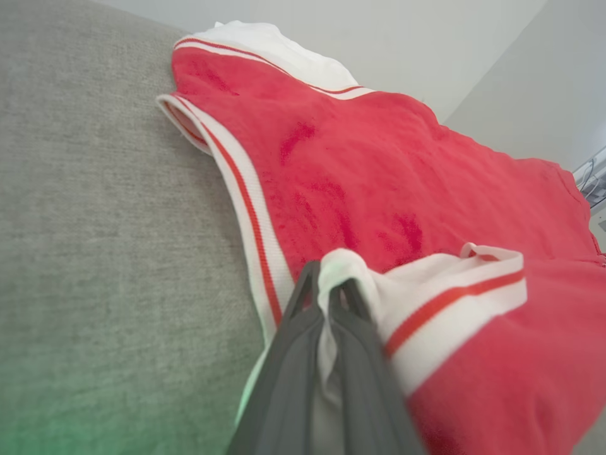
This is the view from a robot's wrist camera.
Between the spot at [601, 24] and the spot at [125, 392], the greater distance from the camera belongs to the spot at [601, 24].
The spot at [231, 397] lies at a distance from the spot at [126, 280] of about 4.8cm.
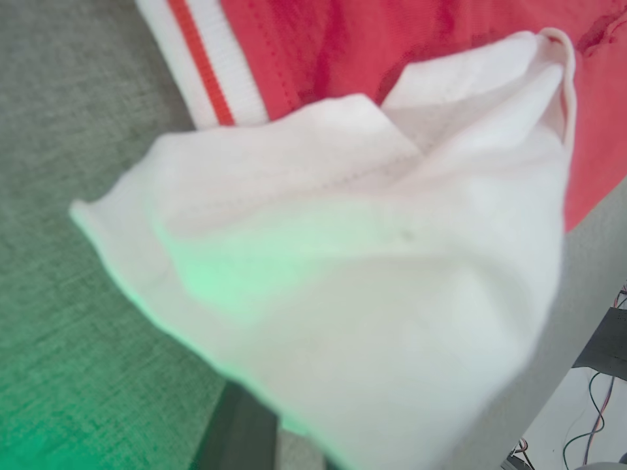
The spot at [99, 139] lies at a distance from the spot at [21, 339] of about 4.3cm.
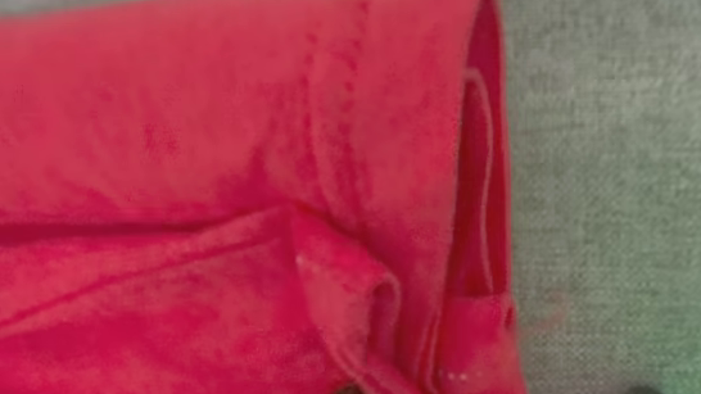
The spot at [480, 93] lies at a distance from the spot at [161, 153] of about 4.6cm.
